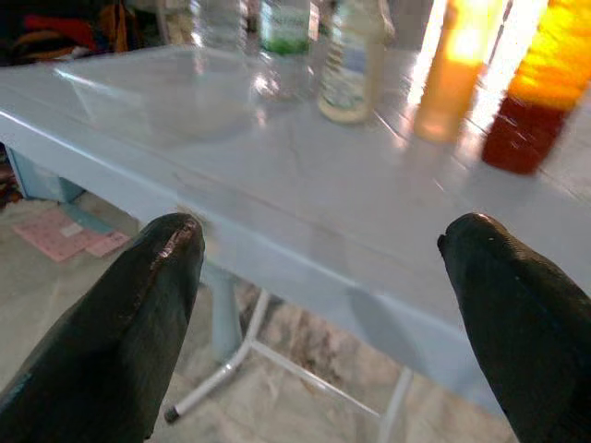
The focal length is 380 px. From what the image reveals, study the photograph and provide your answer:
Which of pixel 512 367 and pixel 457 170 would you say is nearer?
pixel 512 367

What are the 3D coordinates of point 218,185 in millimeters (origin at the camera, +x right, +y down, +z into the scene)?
(-54, -22, 266)

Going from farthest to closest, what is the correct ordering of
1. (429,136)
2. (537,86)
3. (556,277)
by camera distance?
(429,136) → (537,86) → (556,277)

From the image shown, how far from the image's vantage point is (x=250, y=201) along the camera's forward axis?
252 mm

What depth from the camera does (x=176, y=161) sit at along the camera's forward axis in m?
0.292

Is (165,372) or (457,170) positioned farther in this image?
(457,170)

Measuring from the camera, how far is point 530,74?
0.285 metres

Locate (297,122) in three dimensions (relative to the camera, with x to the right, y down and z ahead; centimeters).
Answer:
(0.3, -9.3, 36.9)

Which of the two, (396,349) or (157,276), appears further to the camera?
(396,349)

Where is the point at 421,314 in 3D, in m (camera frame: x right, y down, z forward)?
(0.061, 0.047, 0.181)

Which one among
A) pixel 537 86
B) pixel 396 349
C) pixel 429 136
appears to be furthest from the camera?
pixel 429 136

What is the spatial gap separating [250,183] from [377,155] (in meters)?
0.118

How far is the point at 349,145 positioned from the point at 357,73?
0.071 meters

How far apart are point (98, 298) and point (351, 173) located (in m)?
0.249

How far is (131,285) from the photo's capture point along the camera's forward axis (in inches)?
2.58

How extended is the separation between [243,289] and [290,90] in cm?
74.1

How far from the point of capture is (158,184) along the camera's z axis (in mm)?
262

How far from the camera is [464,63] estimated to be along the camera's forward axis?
1.055 feet

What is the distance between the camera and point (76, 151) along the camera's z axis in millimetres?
298

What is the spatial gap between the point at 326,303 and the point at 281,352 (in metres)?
0.828

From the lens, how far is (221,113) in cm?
37.4

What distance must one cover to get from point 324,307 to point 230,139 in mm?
185

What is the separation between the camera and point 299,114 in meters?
0.384
